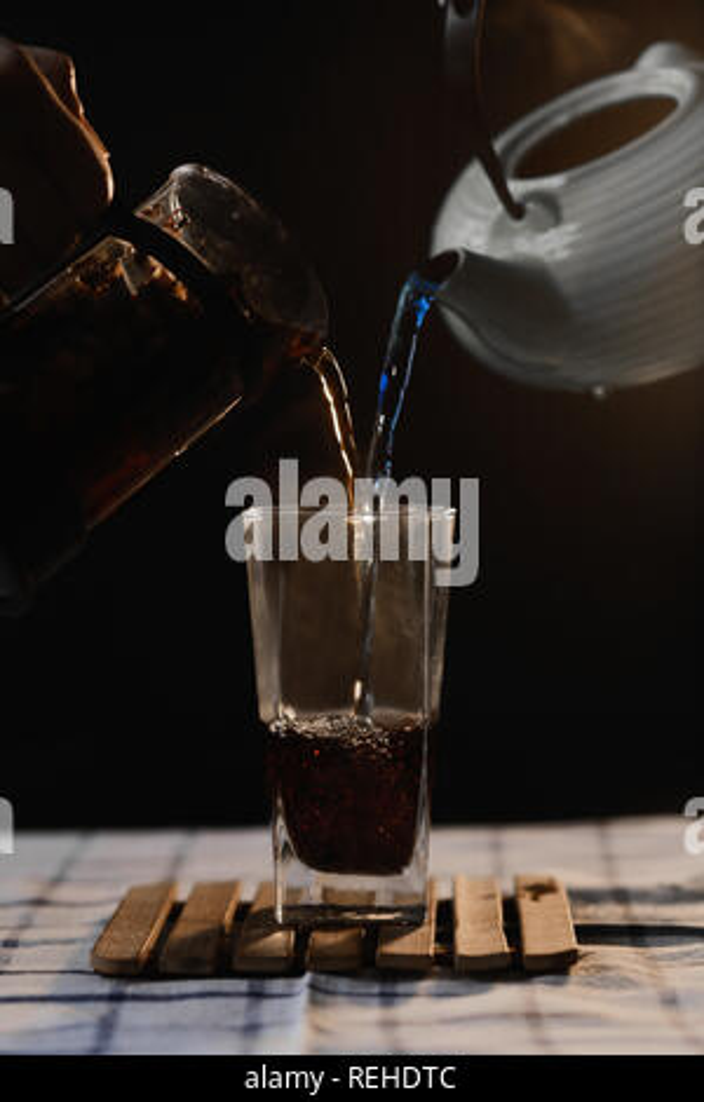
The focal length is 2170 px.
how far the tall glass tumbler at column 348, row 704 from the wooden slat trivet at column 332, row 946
It comes to 0.088 m.
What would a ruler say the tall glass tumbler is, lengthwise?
It's about 0.142 m long.
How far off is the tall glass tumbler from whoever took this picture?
Estimated at 0.763 m.
